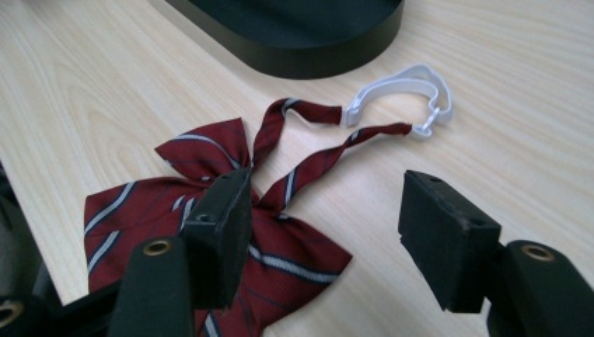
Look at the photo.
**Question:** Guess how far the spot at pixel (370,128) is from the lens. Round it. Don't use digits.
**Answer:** nineteen centimetres

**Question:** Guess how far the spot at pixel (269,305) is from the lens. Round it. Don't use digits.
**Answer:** fifteen centimetres

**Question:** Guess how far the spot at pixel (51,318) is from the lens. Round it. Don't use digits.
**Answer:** six centimetres

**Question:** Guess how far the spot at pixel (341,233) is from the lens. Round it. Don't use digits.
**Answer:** seventeen centimetres

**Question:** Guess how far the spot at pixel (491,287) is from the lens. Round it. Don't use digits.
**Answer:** seven centimetres

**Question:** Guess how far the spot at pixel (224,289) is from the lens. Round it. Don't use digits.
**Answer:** seven centimetres

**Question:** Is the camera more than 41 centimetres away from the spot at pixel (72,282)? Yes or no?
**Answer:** no

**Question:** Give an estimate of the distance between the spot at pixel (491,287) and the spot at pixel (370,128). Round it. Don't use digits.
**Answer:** thirteen centimetres

